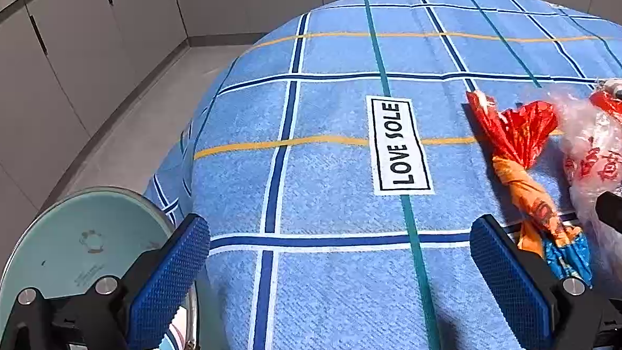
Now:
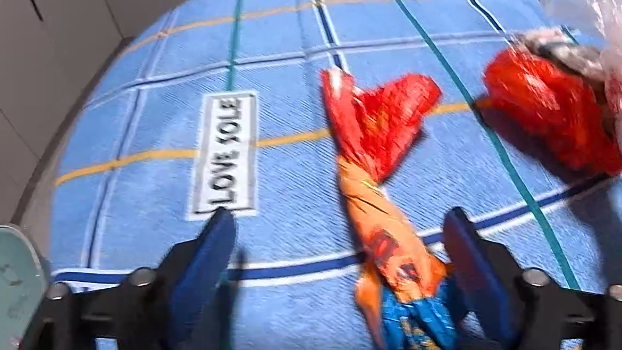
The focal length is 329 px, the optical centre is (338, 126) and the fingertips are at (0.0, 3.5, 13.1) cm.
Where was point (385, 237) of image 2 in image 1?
[544, 205]
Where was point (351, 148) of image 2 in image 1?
[507, 148]
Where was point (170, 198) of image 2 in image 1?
[354, 176]
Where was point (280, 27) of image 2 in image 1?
[414, 49]
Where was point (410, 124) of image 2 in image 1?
[542, 137]
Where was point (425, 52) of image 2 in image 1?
[531, 87]
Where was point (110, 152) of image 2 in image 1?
[272, 132]
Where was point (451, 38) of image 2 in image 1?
[549, 78]
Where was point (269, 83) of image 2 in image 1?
[416, 94]
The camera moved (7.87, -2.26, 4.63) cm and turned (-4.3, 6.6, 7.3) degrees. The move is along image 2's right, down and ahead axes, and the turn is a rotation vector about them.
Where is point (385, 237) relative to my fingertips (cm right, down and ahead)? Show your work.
Same point in image 1: (544, 205)
Lens distortion: too large to triangulate
Depth by eye ≈ 11.3 cm
Right of the camera ≈ 1.7 cm
Down from the camera ≈ 4.0 cm
From the fingertips = (right, down, depth) - fingertips = (1.7, 4.0, 11.3) - (0.0, 3.5, 13.1) = (1.7, 0.5, -1.8) cm
Between the fingers? yes
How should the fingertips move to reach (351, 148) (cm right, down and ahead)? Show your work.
Same point in image 1: (507, 148)
Lens distortion: too large to triangulate
Depth by eye ≈ 15.3 cm
Right of the camera = (x - centre x) × depth / focal length = (351 - 338) × 15.3 / 329 = 0.6 cm
Down from the camera = (y - centre y) × depth / focal length = (148 - 126) × 15.3 / 329 = 1.0 cm
From the fingertips = (right, down, depth) - fingertips = (0.6, 1.0, 15.3) - (0.0, 3.5, 13.1) = (0.6, -2.5, 2.2) cm
Between the fingers? no
